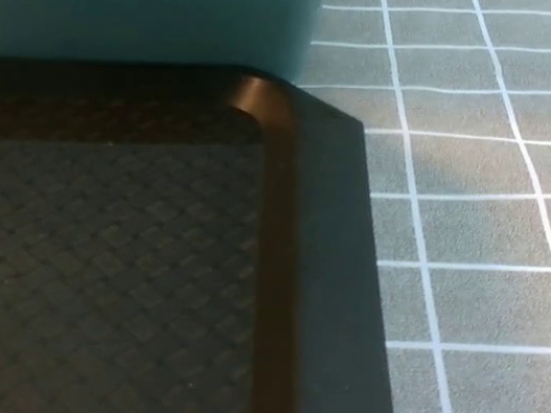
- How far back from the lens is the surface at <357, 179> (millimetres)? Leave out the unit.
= 321
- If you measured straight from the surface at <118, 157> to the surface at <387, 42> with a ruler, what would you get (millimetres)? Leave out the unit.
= 160
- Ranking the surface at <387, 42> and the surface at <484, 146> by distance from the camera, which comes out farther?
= surface at <387, 42>
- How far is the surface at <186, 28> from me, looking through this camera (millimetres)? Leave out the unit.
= 400
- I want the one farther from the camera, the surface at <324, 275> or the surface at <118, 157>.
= surface at <118, 157>
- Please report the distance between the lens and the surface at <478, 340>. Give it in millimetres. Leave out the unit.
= 310
